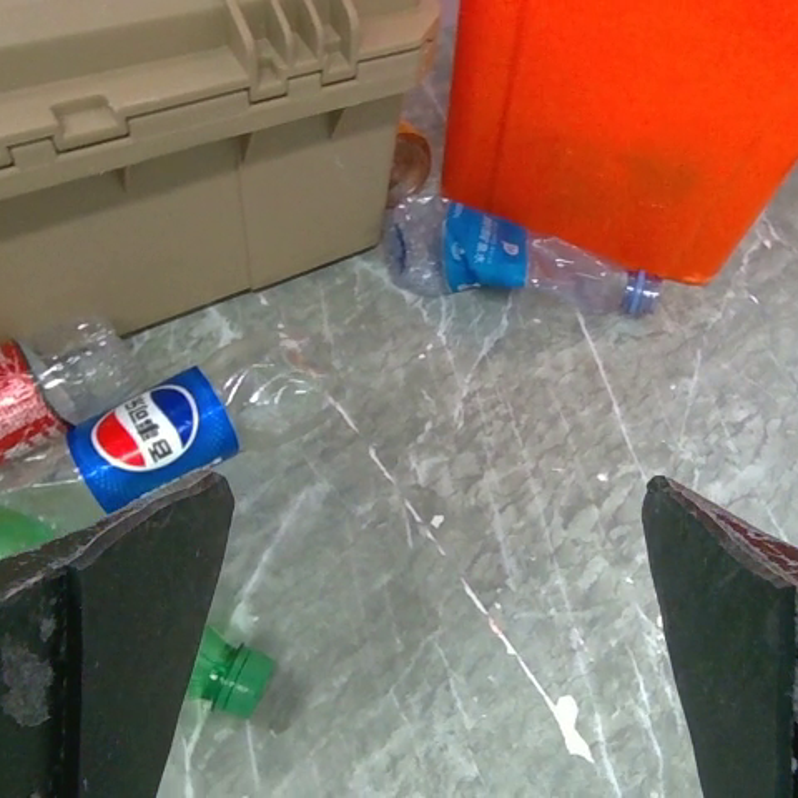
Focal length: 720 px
<question>Which way — right or left — should the gripper move to back off from the orange bin located at (639, 108)?</question>
<answer>Left.</answer>
<question>In the picture, would the orange bin located at (639, 108) be moved right or left to get to the bottle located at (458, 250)?</question>
<answer>Left.</answer>
<question>Would the gripper's fingertips pass the bottle on a forward move of 19 centimetres?</question>
<answer>No.</answer>
<question>Compared to the bottle, which way vertically is the orange bin located at (639, 108) in the image, down or up?</question>
<answer>Up.</answer>
